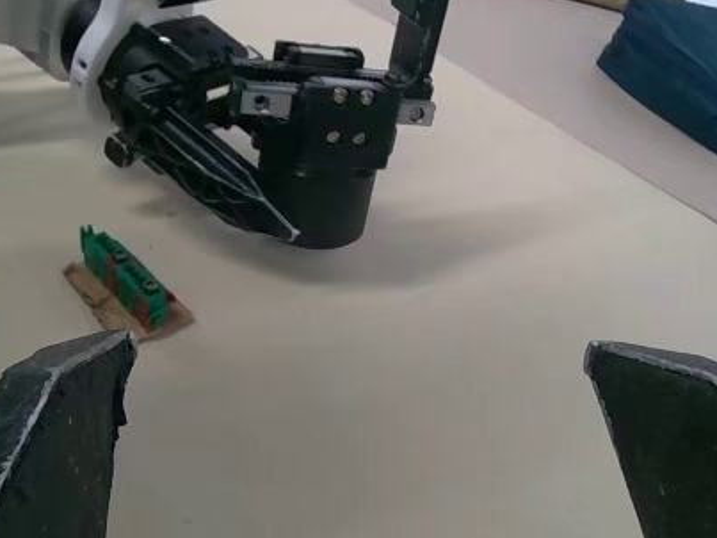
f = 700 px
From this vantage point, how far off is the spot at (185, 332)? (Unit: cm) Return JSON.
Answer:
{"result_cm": 24}
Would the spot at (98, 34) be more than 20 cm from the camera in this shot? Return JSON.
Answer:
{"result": true}
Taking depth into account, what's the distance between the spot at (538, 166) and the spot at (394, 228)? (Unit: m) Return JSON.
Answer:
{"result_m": 0.13}
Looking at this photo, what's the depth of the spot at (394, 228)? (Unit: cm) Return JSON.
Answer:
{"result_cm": 32}
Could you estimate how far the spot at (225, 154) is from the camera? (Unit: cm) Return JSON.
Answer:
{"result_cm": 27}
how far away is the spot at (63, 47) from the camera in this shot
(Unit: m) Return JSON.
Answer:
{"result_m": 0.30}
